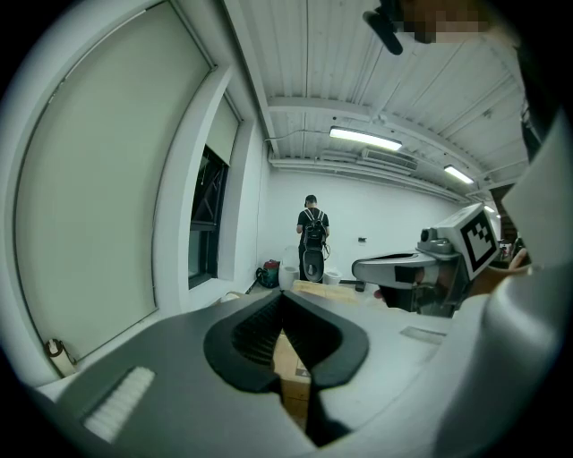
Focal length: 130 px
Check the photo: how much farther is pixel 225,260 than pixel 160,249? No need to be exact. Answer in a sentence. -> Depth difference is 0.8 meters.
Find the distance between pixel 200,137 and the camera. No need to be exact. Tell me briefly. -> Approximately 0.7 meters.
Tell me the distance from the viewpoint to pixel 241,110. No need to be exact. Answer in a sentence. -> The depth is 1.4 meters.
What's the range from the camera to pixel 243,199? No need to be exact. Answer in a sentence. -> I'd estimate 1.6 meters.
Distance between pixel 350,236 and pixel 213,233 please
No need to be exact. Tell me briefly. -> About 2.7 meters apart.
